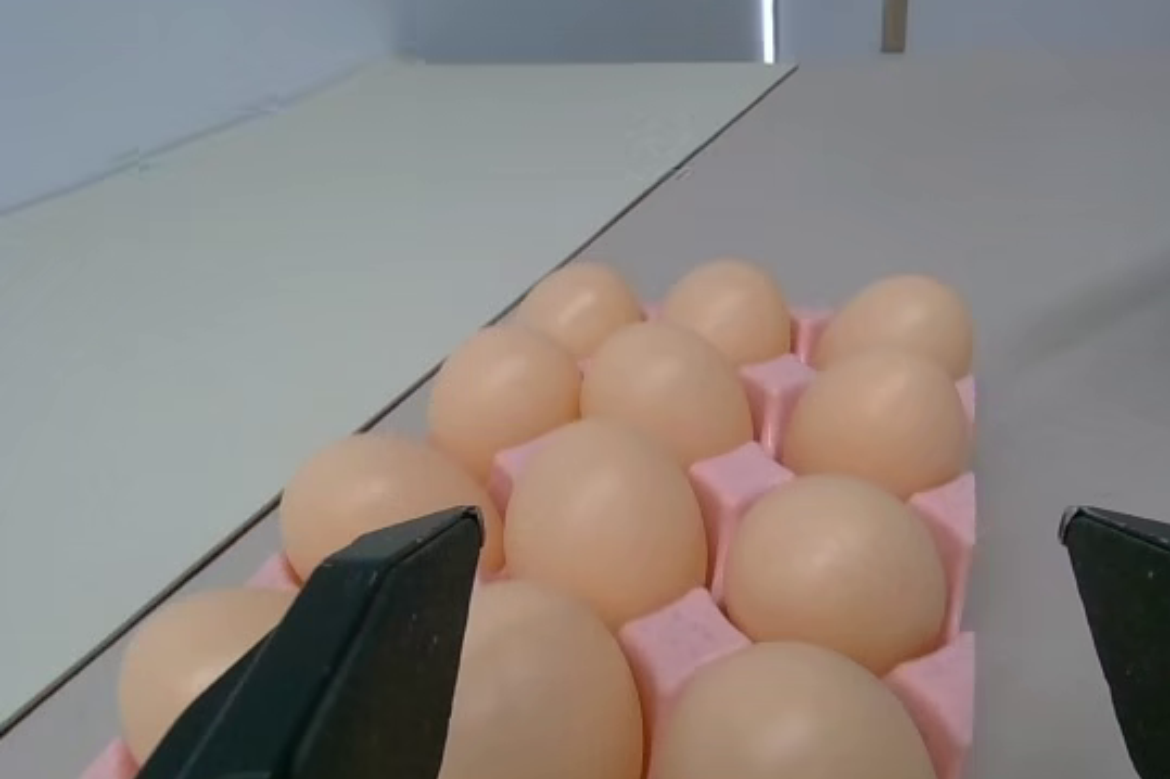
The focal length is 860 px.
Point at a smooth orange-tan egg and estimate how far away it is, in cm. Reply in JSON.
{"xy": [658, 378], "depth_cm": 19.0}
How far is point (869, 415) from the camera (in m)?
0.177
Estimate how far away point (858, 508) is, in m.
0.146
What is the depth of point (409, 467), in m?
0.173
